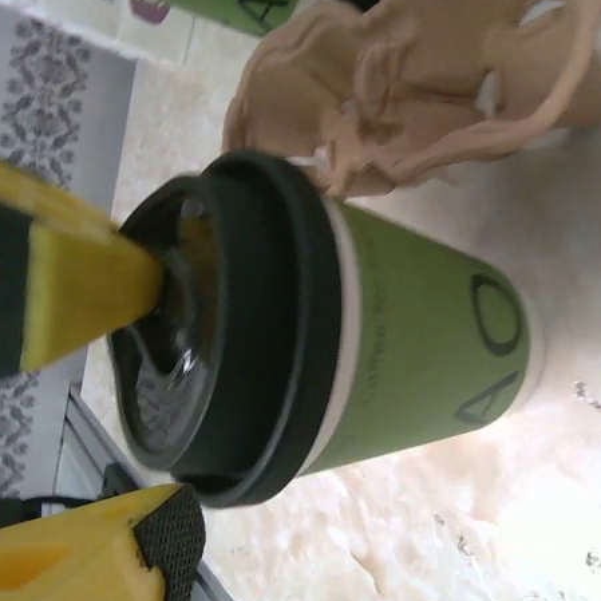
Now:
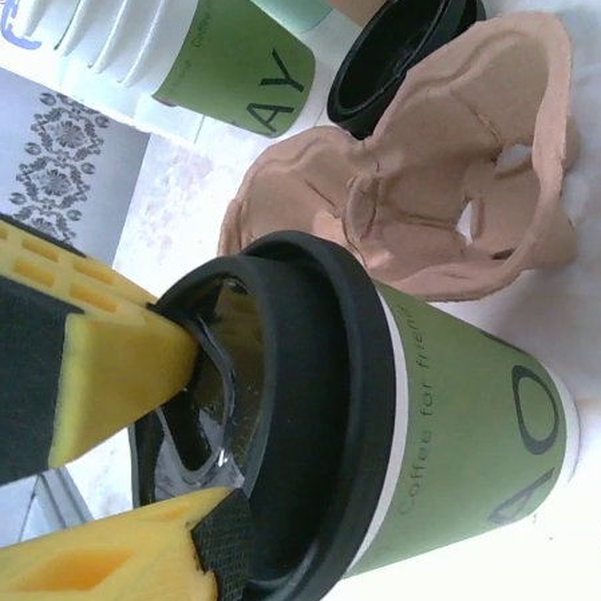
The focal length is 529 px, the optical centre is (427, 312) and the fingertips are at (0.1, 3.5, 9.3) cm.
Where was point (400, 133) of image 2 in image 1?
out of view
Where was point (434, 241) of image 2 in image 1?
[453, 117]
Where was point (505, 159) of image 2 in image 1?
[530, 17]
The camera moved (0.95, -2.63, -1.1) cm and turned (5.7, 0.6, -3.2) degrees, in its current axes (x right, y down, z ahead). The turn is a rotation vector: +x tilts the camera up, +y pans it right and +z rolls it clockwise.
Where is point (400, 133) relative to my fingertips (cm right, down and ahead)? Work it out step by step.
Same point in image 1: out of view, so can't triangulate
Depth by eye ≈ 22.9 cm
Right of the camera = (x - centre x) · depth / focal length = (400 - 427) · 22.9 / 529 = -1.2 cm
Down from the camera = (y - centre y) · depth / focal length = (133 - 312) · 22.9 / 529 = -7.7 cm
From the fingertips = (right, down, depth) - fingertips = (-1.2, -7.7, 22.9) - (0.1, 3.5, 9.3) = (-1.3, -11.2, 13.6) cm
Between the fingers? no
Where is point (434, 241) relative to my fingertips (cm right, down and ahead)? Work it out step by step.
Same point in image 1: (453, 117)
Lens distortion: small
With the camera's turn undone = (453, 117) rotated by (-5.7, -0.6, 3.2) degrees = (456, 176)
Parallax in y = 176 - 241 = -65 px
Pixels from centre = 176 - 312 = -136 px
Depth = (focal length · move down - pixels from centre · move ahead) / parallax = (529 · (-2.63) - (-136) · (-1.1)) / (-65) = (-1391.27 - 149.6) / (-65) = -1540.87 / (-65) = 23.7 cm
Right of the camera = (x - centre x) · depth / focal length = (434 - 427) · 23.7 / 529 = 0.3 cm
Down from the camera = (y - centre y) · depth / focal length = (241 - 312) · 23.7 / 529 = -3.2 cm
From the fingertips = (right, down, depth) - fingertips = (0.3, -3.2, 23.7) - (0.1, 3.5, 9.3) = (0.2, -6.7, 14.4) cm
Between the fingers? no
